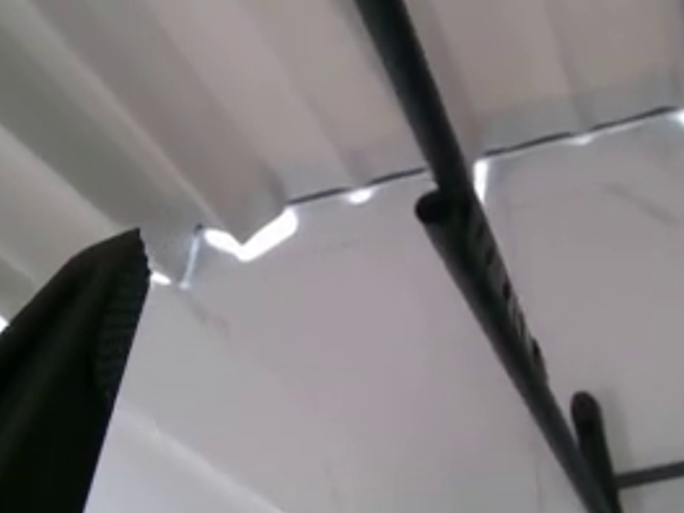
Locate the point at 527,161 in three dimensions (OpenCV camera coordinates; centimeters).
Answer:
(31.2, -15.7, 139.0)

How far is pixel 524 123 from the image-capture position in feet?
4.48

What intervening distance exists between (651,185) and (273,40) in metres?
0.61

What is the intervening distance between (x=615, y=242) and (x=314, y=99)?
513mm

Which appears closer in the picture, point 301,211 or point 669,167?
point 669,167

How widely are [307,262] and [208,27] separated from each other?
1.444ft

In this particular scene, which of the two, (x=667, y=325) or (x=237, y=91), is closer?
(x=667, y=325)

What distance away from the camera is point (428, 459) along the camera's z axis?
3.865ft

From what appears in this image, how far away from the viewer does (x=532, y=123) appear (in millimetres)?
1365

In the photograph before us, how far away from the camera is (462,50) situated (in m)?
1.26

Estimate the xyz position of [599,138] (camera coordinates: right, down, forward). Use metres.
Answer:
(0.424, -0.193, 1.353)

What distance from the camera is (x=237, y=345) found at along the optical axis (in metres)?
1.42

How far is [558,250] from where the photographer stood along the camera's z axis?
50.43 inches

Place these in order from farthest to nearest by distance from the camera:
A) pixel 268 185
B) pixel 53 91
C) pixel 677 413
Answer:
pixel 268 185 → pixel 53 91 → pixel 677 413

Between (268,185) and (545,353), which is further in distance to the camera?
(268,185)

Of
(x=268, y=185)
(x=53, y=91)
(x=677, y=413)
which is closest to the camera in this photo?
(x=677, y=413)

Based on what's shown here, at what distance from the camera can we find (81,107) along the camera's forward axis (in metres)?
1.29

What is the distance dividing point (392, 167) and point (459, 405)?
0.45m

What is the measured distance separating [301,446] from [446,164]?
879 millimetres

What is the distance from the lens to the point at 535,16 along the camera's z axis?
119.8 cm

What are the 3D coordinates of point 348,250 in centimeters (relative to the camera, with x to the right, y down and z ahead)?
(1.4, -1.0, 143.8)

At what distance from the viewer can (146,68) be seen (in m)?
1.25

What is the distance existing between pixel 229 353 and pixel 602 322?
61.1 cm
